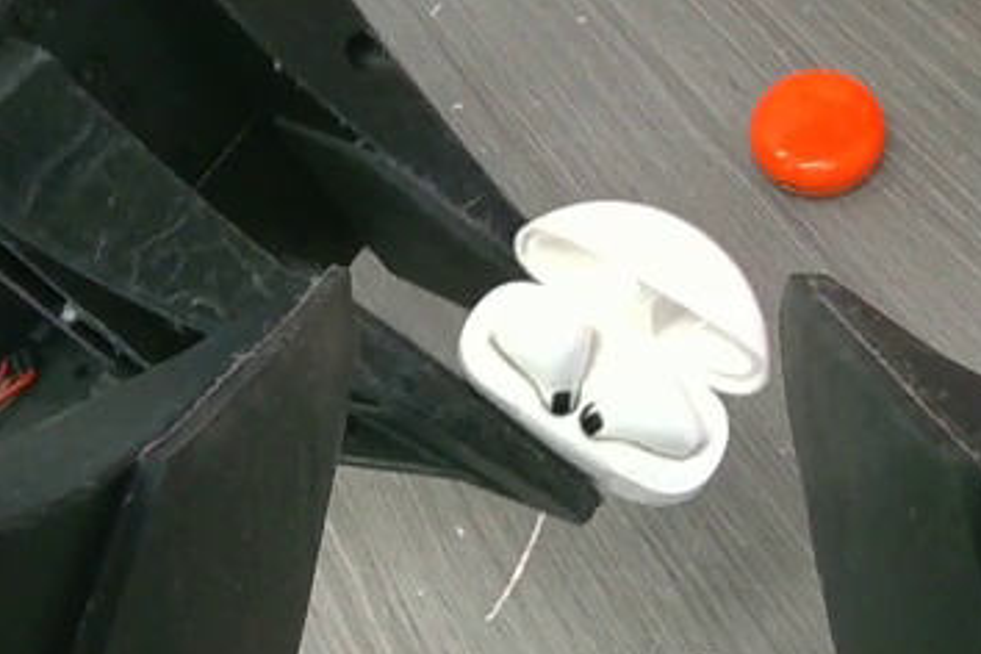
Operator: Check whether the white earbud at pixel (544, 339) measures more than 3.5 cm from side to side.
Robot: No
Operator: Do you know how wide the white charging case at pixel (666, 303) is?
Robot: 3.9 cm
Operator: Distance of the white charging case at pixel (666, 303) from the lens?
Robot: 17.5 cm
Operator: So how far away from us is the white earbud at pixel (544, 339) in this picture?
Robot: 17.8 cm
